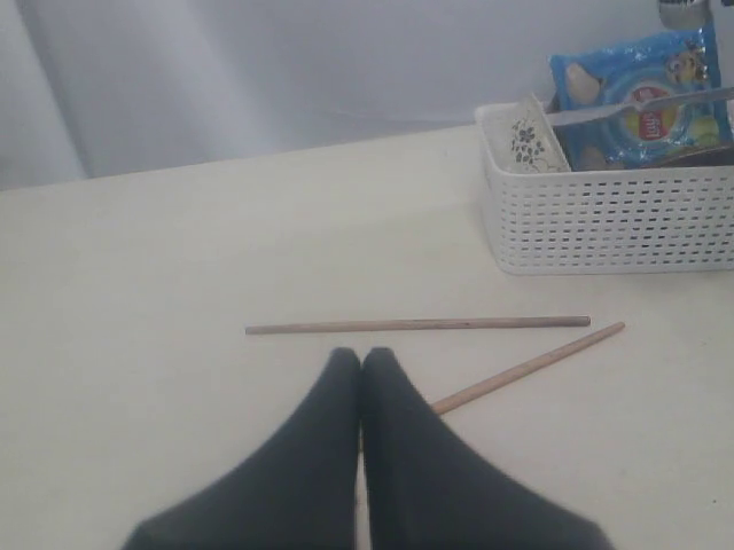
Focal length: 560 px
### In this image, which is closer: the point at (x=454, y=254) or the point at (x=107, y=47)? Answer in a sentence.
The nearer one is the point at (x=454, y=254).

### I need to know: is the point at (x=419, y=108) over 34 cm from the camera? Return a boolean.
true

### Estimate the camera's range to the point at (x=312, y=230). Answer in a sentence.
I'd say 52.4 cm.

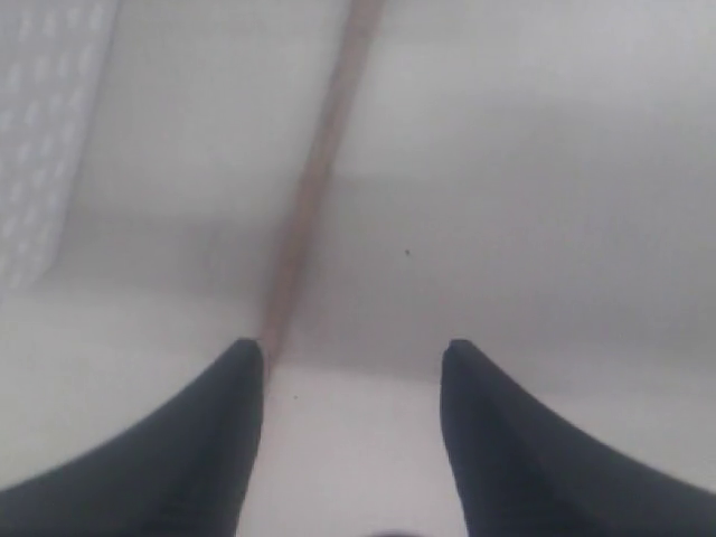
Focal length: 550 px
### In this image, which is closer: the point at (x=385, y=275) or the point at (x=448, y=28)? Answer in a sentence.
The nearer one is the point at (x=448, y=28).

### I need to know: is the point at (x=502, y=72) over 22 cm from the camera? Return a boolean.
false

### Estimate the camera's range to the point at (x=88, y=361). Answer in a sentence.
I'd say 19.1 cm.

